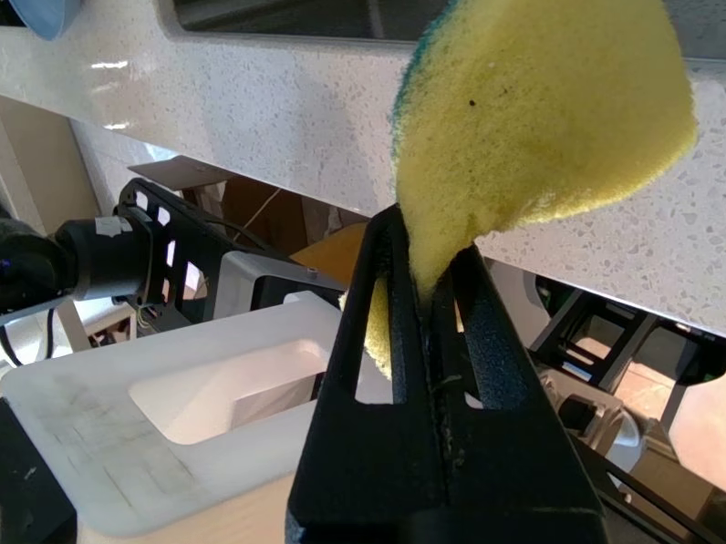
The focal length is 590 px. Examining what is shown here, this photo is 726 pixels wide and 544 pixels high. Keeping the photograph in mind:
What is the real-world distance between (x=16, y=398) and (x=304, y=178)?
0.685ft

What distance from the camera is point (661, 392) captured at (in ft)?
3.63

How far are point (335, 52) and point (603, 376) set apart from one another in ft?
2.26

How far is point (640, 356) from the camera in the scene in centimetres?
109.0

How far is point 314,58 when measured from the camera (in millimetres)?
337

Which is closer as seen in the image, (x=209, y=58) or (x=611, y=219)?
(x=611, y=219)

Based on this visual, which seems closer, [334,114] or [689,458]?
[334,114]

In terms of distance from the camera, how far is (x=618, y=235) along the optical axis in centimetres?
24.6

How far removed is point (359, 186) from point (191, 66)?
0.19 meters

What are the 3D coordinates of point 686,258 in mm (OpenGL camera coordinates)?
(126, 6, -229)

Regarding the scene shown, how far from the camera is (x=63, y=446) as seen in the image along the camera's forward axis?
0.909 feet

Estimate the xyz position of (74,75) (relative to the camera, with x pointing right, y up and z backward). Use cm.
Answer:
(-30.9, 21.2, -61.7)

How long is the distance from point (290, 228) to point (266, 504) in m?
1.58

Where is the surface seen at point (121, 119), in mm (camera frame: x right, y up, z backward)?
(-240, 152, -577)

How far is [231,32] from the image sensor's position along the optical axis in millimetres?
414

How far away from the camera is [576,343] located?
94.6 centimetres

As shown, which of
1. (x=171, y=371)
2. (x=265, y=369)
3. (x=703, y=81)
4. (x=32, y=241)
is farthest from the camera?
(x=32, y=241)

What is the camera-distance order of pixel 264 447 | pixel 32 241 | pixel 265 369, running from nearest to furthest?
1. pixel 264 447
2. pixel 265 369
3. pixel 32 241

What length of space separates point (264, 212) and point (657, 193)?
5.192 feet

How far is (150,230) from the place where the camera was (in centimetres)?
62.9

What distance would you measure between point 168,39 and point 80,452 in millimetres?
318

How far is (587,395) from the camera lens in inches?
26.03

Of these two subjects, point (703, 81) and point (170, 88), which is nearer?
point (703, 81)
